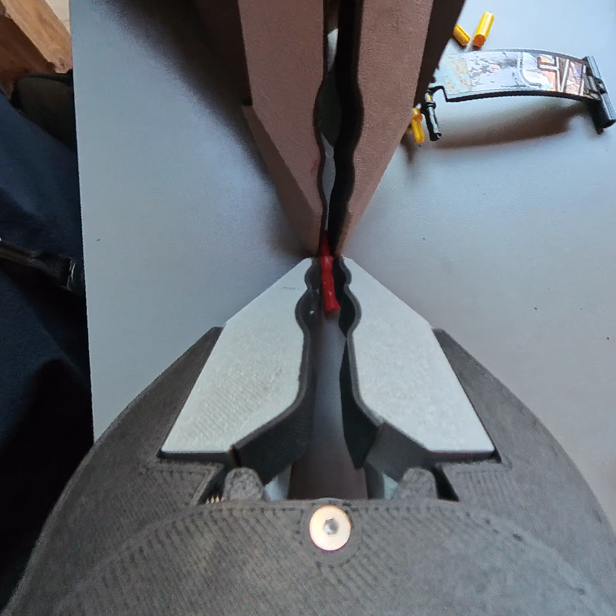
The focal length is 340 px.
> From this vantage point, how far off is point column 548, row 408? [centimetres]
Maybe 13.6 centimetres.
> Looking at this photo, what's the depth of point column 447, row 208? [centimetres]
Close to 15.5 centimetres.
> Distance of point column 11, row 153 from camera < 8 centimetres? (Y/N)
N
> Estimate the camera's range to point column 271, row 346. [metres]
It's 0.091 metres away.
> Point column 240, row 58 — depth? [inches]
Approximately 3.8 inches.
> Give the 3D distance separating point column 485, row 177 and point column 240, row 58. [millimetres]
Roughly 123 millimetres.
